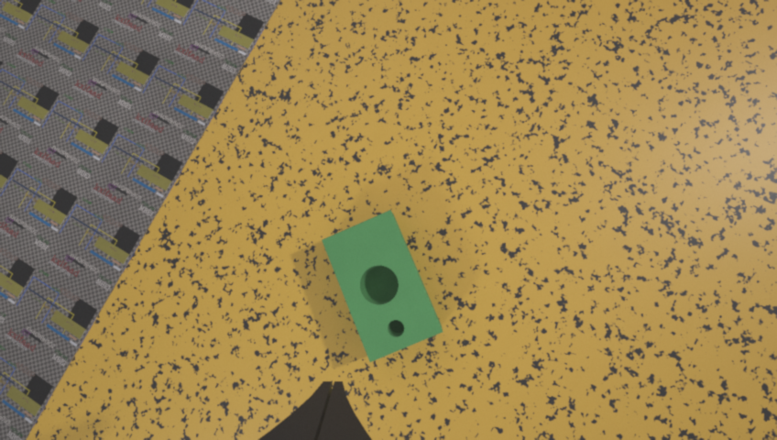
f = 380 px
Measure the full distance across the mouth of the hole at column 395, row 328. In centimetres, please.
1.0
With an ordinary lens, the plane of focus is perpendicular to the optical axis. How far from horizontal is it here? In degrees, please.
9
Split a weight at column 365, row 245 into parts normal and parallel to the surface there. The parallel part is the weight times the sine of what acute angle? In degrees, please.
0
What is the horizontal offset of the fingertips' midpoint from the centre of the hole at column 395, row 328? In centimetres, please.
0.8
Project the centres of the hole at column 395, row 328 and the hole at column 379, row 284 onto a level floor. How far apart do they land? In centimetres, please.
2.8
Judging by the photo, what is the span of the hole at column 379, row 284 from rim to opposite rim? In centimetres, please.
2.4
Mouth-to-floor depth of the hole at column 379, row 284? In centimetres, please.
1.9
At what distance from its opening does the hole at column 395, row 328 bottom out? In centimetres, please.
1.4
